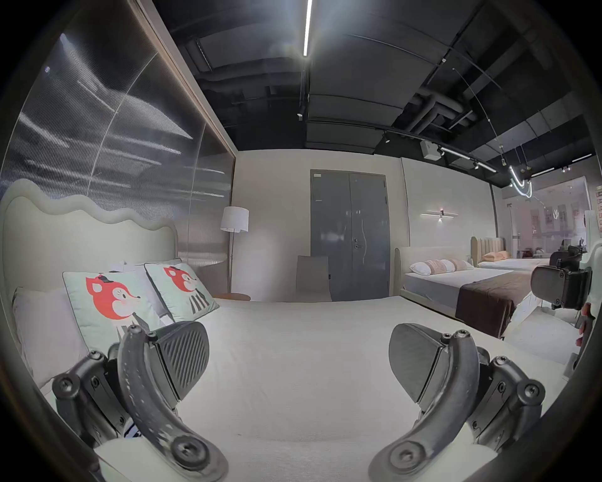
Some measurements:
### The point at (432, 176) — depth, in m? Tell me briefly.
I'd say 3.06 meters.

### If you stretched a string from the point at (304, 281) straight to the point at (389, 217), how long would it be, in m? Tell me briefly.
Roughly 2.07 meters.

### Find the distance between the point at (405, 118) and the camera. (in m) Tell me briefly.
2.78 meters from the camera.

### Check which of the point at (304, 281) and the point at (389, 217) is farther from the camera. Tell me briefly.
The point at (389, 217) lies farther out.

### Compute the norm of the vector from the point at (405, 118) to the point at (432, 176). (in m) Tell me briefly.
Roughly 1.39 meters.

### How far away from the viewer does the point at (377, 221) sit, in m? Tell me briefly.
I'd estimate 2.99 meters.

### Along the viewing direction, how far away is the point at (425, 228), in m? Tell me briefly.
2.97 meters.

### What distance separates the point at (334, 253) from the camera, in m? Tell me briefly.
The camera is 2.93 meters from the point at (334, 253).

